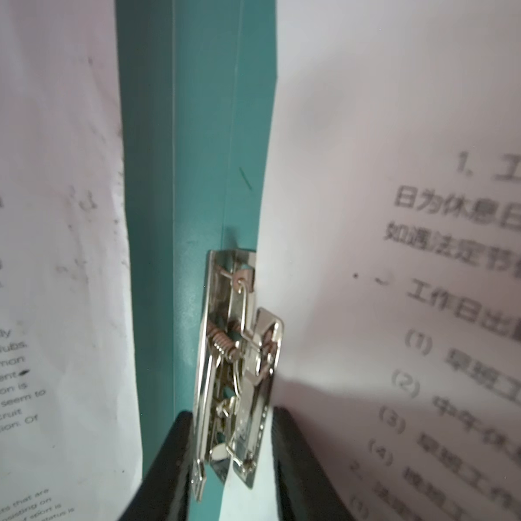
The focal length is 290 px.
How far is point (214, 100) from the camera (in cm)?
9.3
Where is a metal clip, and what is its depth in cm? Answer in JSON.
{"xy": [240, 339], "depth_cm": 9.7}
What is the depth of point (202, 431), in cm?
10.6
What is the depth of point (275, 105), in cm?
7.7
